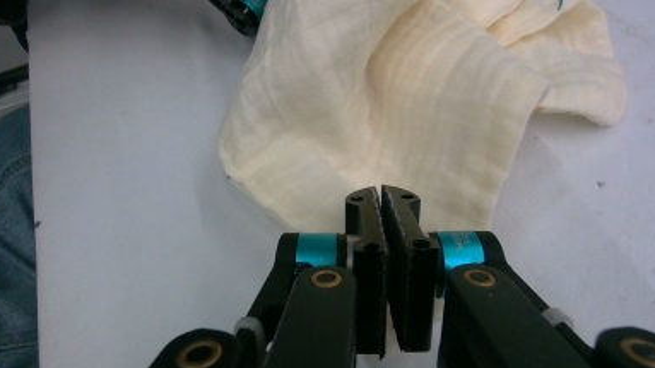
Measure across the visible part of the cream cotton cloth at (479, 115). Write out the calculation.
Actual size ≈ 14.4 cm
Endpoints: (226, 115), (621, 115)
Size in pixels = 621 − 226 = 395 px
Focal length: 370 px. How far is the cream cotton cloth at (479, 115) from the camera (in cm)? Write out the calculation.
Distance from the camera = focal length × actual size / size in pixels = 370 × 14.4 / 395 = 13.5 cm
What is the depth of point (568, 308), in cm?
11.0
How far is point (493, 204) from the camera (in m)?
0.109
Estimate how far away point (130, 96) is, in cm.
17.9
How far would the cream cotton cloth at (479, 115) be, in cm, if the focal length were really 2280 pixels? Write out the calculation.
Distance from the camera = focal length × actual size / size in pixels = 2280 × 14.4 / 395 = 83.1 cm
